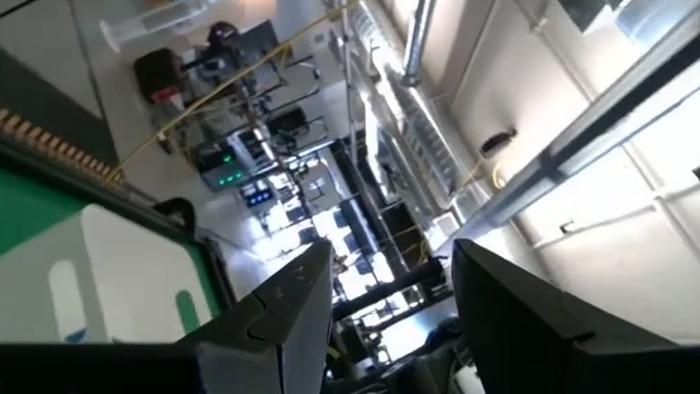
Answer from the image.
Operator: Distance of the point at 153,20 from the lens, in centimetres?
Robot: I'd say 349.6 cm.
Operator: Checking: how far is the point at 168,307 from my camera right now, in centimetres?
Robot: I'd estimate 44.3 cm.
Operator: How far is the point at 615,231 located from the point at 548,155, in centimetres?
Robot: Just about 148.6 cm.
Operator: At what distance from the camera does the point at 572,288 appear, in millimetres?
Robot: Depth: 4040 mm.
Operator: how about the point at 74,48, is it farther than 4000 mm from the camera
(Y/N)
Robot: N
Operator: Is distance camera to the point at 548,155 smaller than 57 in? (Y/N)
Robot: N
